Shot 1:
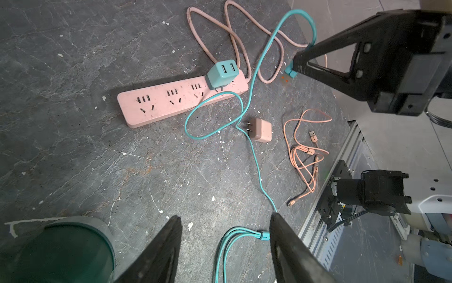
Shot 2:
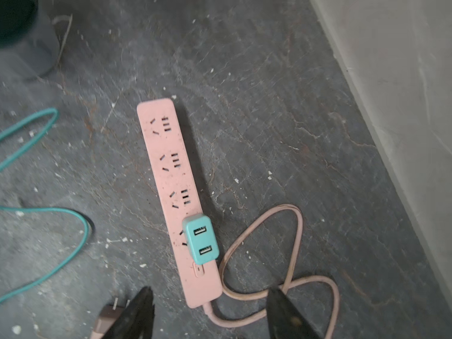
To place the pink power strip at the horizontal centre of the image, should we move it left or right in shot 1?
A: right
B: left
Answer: A
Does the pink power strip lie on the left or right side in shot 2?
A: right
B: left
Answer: B
